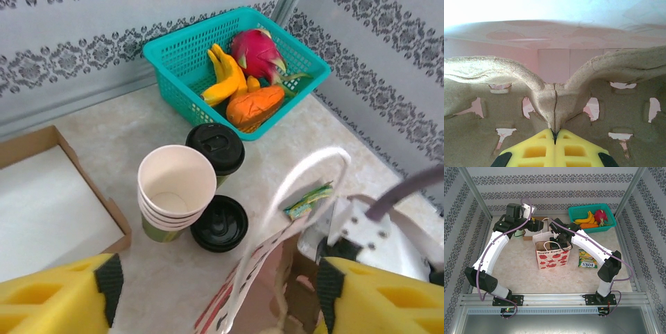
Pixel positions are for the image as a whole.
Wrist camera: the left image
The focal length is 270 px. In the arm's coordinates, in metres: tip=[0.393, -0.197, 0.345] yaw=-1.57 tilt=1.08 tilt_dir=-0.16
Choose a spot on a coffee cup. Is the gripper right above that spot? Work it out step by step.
Coffee cup: at (215, 145)
Where the gripper would land: (145, 332)
Error right in the image ~ 0.054 m
Error up in the image ~ 0.225 m
Image right, in the arm's axes = (cos(yaw), sin(yaw)) = (cos(-1.57), sin(-1.57)) = (0.001, -1.000)
Image up, in the arm's axes = (-sin(yaw), cos(yaw)) = (1.000, 0.001)
Move = error right * image right + error up * image up = 0.054 * (0.001, -1.000) + 0.225 * (1.000, 0.001) = (0.225, -0.054) m
New position = tip + move = (0.393, -0.197) + (0.225, -0.054) = (0.618, -0.251) m
Length of the move = sqrt(0.225**2 + (-0.054)**2) = 0.231 m
Lined up (within 0.02 m)? 0.231 >= 0.02, so no
